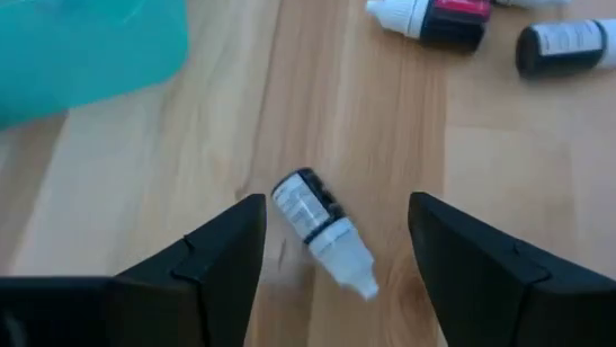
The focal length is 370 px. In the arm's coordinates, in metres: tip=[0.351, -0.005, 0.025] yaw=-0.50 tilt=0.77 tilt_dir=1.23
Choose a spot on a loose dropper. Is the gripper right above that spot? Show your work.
Loose dropper: pixel (322, 229)
Going straight down, the gripper lands at: (343, 221)
Error right in the image ≈ -0.007 m
Error up in the image ≈ -0.002 m
Image right, in the arm's axes = (cos(yaw), sin(yaw)) = (cos(-0.50), sin(-0.50)) = (0.878, -0.479)
Image up, in the arm's axes = (-sin(yaw), cos(yaw)) = (0.479, 0.878)
Move = error right · image right + error up · image up = -0.007 · (0.878, -0.479) + (-0.002) · (0.479, 0.878) = (-0.007, 0.002) m
New position = tip + move = (0.351, -0.005) + (-0.007, 0.002) = (0.344, -0.003) m
Distance to move = √((-0.007)² + 0.002²) = 0.007 m
Lined up (within 0.02 m)? 0.007 < 0.02, so yes
